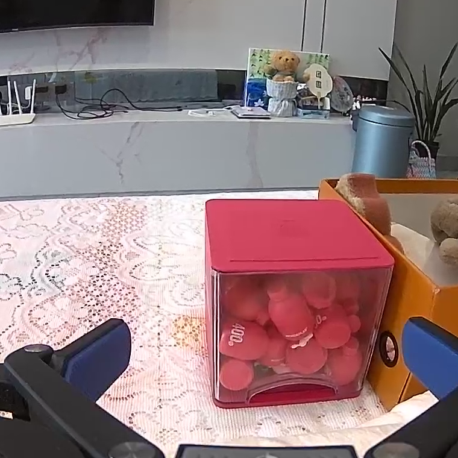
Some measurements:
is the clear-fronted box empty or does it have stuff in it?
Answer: it's full of stuff
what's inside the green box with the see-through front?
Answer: the box is red, with red items inside
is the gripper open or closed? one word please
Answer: open
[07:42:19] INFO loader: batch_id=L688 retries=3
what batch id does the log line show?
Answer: the batch id is L688.
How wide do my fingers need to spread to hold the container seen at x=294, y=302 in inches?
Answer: Approx. 4.6 inches.
